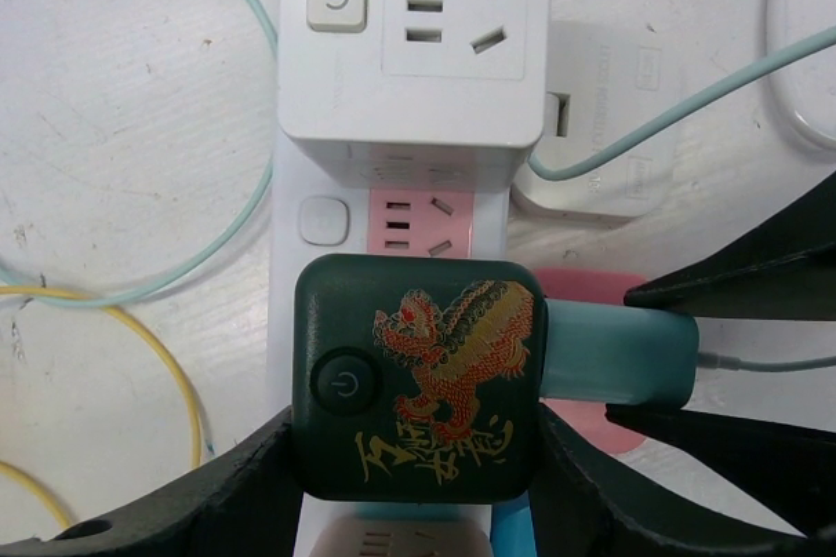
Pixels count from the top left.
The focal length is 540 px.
What distance along the pointing axis separates the jaws from the white adapter at column 411, row 87 (cm)?
Approx. 3.1 cm
teleop check: sideways distance from claw to the dragon at column 455, row 349 (cm)?
Right 0.9 cm
